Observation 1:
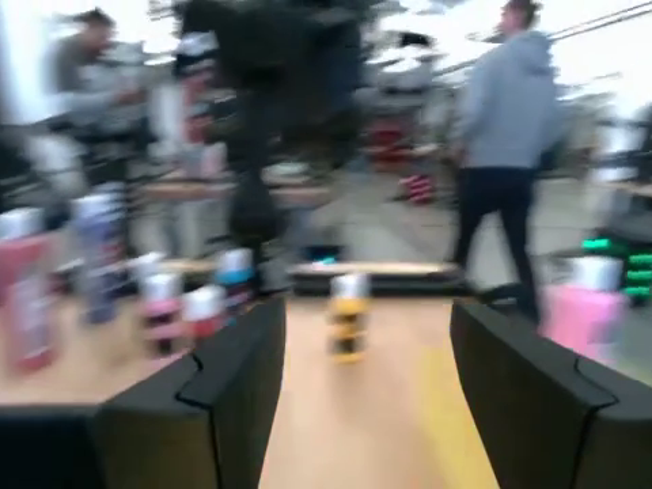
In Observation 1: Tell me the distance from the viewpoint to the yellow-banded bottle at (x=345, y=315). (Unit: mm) 493
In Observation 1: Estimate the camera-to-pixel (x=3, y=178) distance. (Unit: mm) 617
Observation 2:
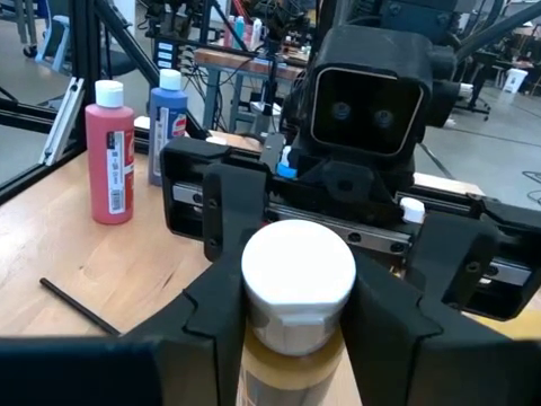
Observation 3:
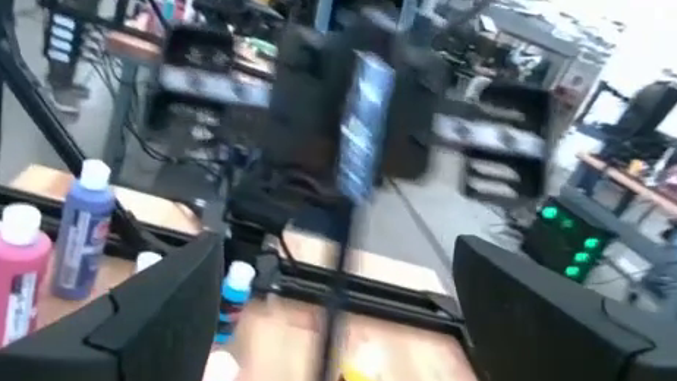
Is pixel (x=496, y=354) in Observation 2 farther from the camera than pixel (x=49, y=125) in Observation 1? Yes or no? no
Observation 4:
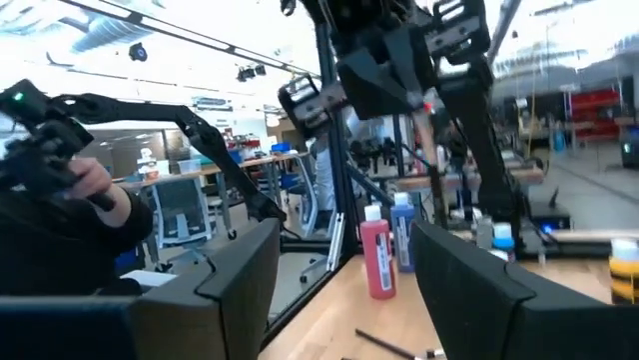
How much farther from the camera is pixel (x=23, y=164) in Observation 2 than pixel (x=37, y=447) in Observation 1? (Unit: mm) 2122
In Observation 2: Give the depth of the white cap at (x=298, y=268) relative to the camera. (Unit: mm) 87
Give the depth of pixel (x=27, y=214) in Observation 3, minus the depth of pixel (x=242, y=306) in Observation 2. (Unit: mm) 287
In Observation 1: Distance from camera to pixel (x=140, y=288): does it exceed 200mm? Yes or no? yes
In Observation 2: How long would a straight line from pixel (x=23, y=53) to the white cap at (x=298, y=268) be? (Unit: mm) 5267
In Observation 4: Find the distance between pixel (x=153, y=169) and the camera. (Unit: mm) 3540
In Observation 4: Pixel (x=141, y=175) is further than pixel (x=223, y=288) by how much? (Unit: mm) 3358
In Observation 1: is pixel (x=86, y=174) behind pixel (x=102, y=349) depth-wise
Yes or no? yes
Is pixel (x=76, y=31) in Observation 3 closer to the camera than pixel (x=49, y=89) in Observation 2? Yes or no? yes
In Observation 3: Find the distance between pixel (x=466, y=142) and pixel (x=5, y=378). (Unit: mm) 205
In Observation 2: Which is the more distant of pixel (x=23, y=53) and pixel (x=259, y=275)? pixel (x=23, y=53)
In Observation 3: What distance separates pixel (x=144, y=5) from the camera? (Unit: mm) 1895
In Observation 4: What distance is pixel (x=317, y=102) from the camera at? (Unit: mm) 287
